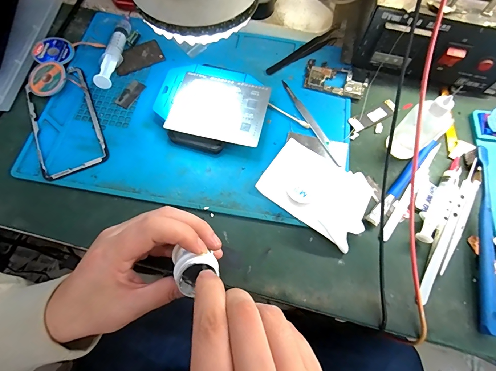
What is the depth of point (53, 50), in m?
0.35
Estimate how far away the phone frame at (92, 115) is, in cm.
32.1
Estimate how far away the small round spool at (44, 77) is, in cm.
33.5
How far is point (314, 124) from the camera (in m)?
0.33
